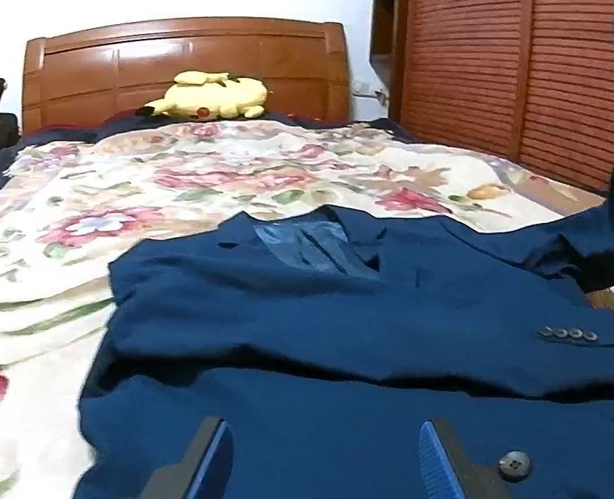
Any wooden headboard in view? Yes
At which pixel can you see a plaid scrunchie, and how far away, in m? Not in the image
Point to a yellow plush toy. (x=213, y=97)
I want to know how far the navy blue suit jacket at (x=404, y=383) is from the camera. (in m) 0.272 m
